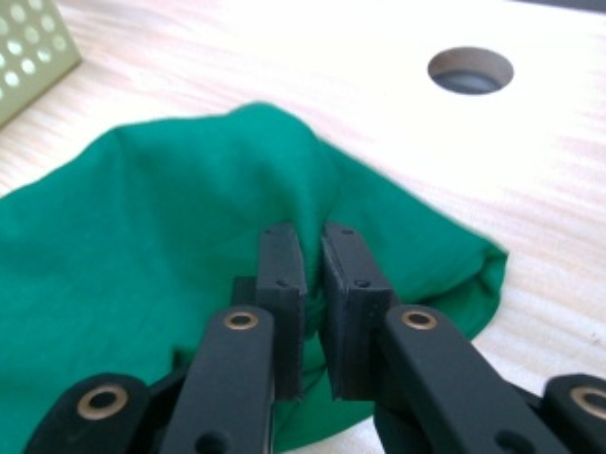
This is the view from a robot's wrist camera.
1. Please estimate how far pixel <220, 76> lies from the raised green cloth at <150, 235>. Give it in centimeters. Answer in JSON.
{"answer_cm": 15.3}
2. Distance from pixel <504, 260> to pixel <205, 286>, in centimeters? Answer in JSON.
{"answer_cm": 12.8}
3. How far is the raised green cloth at <150, 235> from where the picture was taken, in centimeters? Answer in JSON.
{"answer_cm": 17.8}
4. Which has the larger depth value, pixel <580, 156> or pixel <290, 390>? Answer in JSON.
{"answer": "pixel <580, 156>"}
